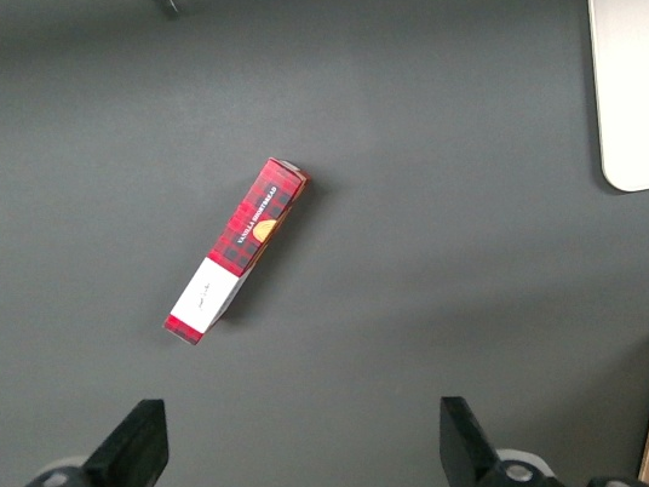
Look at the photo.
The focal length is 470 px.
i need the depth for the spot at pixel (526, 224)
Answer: roughly 54 cm
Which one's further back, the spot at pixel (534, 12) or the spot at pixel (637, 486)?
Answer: the spot at pixel (534, 12)
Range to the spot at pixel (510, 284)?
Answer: roughly 55 cm
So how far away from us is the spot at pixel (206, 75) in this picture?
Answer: roughly 52 cm
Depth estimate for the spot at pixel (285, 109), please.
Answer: roughly 53 cm
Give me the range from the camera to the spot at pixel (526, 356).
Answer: roughly 56 cm
